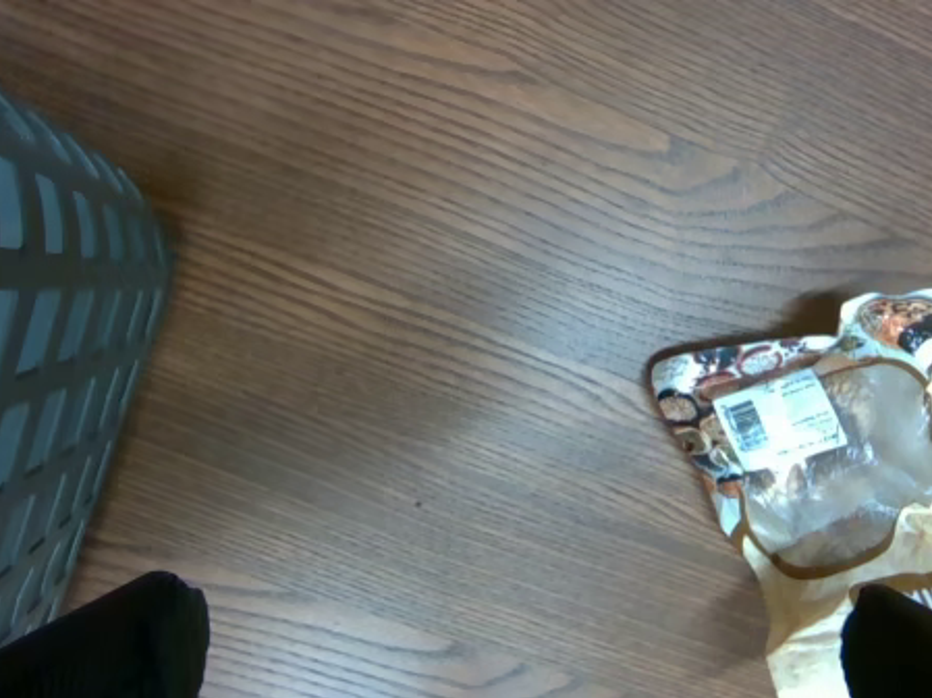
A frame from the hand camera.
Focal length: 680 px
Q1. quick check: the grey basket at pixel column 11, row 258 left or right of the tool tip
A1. left

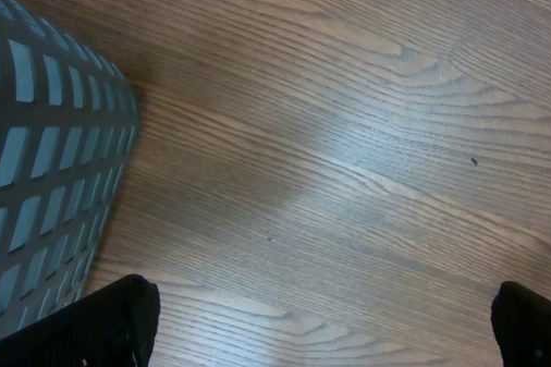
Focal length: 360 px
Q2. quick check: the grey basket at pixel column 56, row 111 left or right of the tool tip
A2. left

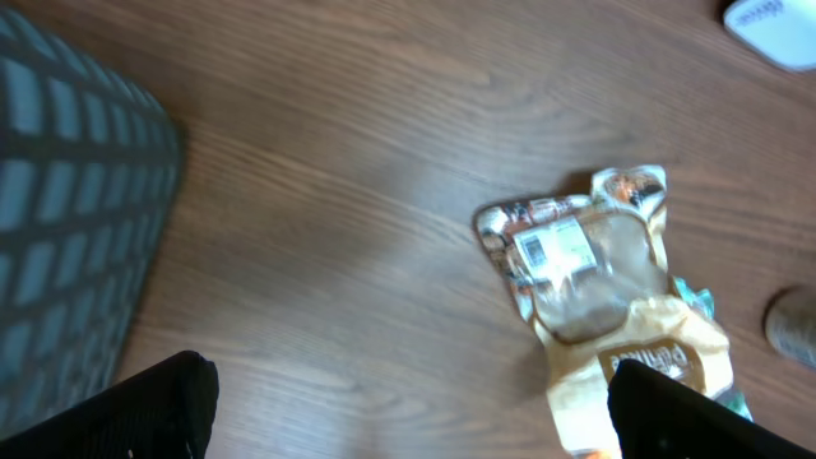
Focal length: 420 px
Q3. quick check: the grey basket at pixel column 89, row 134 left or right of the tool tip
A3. left

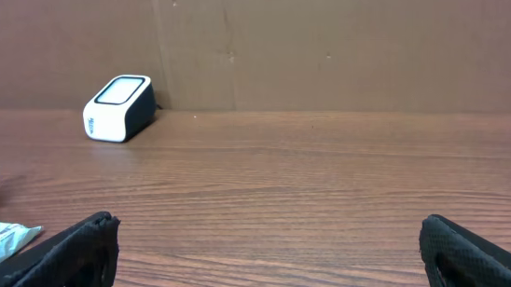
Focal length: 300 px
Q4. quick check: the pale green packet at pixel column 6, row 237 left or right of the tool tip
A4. left

